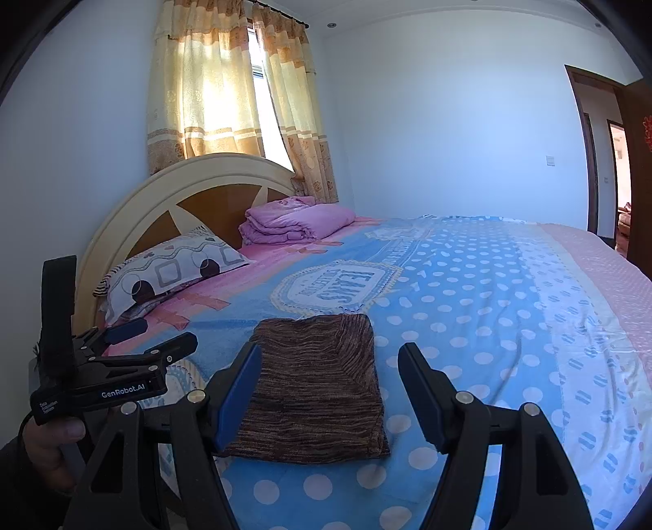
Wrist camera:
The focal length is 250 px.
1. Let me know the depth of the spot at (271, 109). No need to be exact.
Approx. 1.35 m.
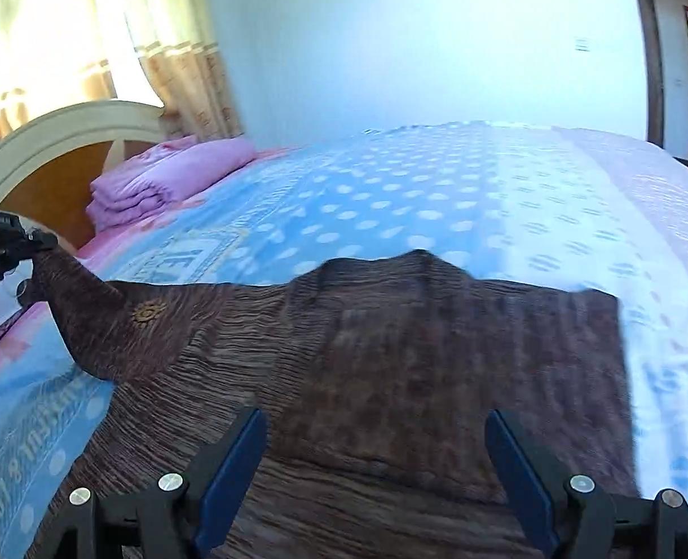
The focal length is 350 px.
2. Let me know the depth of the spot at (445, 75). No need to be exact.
Approx. 1.69 m.
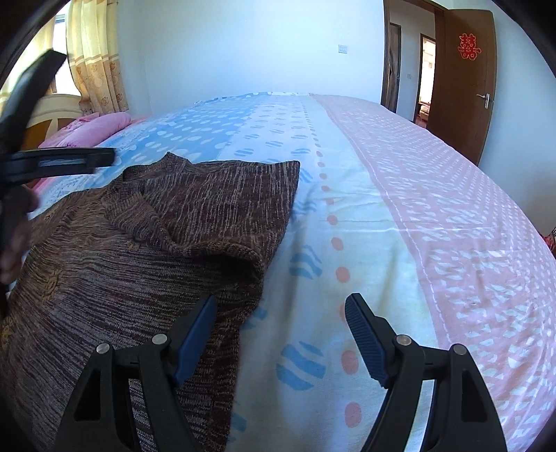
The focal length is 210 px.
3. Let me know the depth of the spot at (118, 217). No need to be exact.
Approx. 0.19 m.
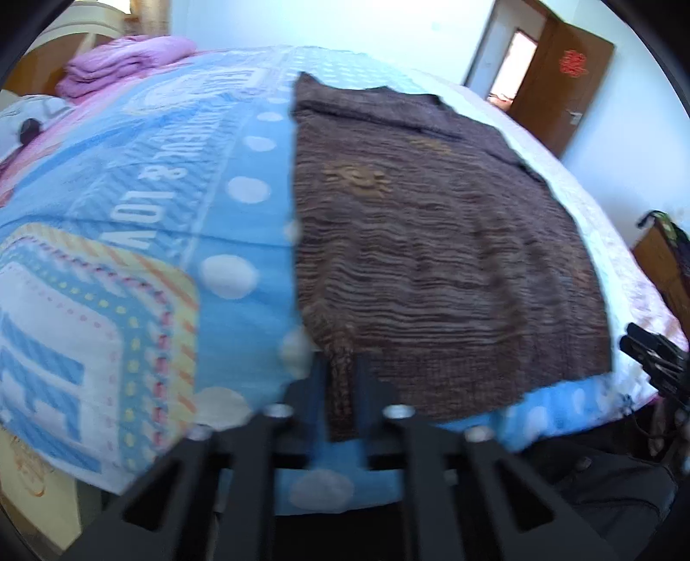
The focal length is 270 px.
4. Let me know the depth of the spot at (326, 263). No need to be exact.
Approx. 0.14 m.
